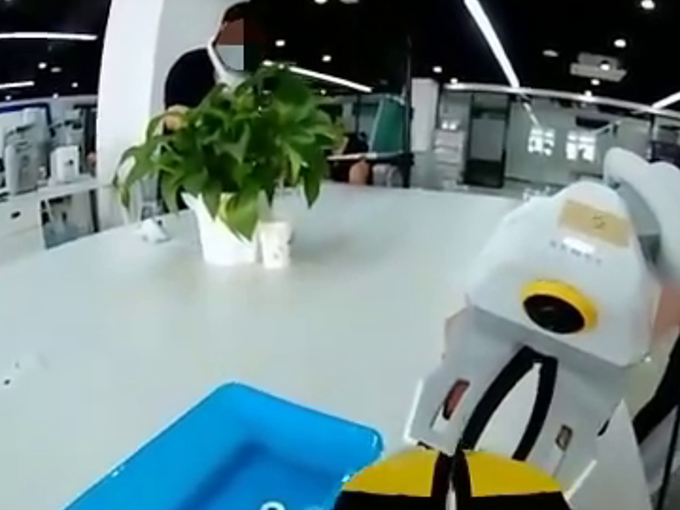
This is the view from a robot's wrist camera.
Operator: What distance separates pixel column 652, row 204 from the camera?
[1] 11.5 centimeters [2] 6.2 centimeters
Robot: [1] 11.5 centimeters
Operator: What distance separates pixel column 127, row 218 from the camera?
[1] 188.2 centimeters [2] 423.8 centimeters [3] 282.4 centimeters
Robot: [3] 282.4 centimeters
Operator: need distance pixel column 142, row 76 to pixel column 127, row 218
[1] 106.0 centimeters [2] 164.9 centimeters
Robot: [1] 106.0 centimeters
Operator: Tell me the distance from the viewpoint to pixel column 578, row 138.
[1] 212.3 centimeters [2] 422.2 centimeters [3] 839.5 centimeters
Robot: [2] 422.2 centimeters
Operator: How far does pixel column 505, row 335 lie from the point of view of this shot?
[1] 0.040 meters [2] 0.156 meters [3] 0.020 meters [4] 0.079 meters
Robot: [2] 0.156 meters
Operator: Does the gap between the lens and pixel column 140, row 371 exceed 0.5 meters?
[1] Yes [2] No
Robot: [2] No
